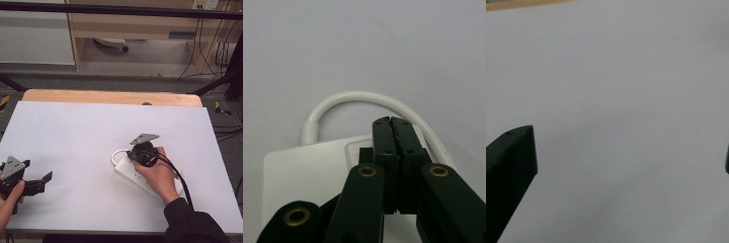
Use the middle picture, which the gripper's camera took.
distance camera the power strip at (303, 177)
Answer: About 10.8 cm
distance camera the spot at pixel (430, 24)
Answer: About 19.4 cm
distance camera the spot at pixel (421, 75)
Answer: About 16.7 cm
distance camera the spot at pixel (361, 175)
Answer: About 7.0 cm
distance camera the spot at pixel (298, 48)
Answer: About 18.3 cm
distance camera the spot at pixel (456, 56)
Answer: About 17.6 cm
